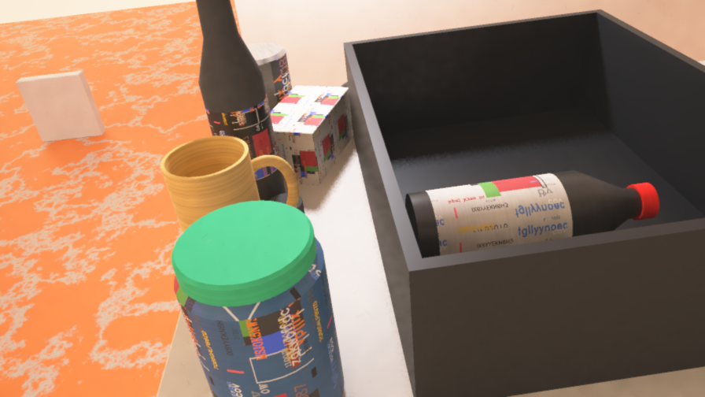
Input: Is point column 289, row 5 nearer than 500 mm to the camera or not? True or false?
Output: false
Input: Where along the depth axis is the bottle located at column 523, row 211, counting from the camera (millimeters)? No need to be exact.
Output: Maybe 431 mm.
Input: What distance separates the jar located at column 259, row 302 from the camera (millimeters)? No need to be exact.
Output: 289 mm from the camera.
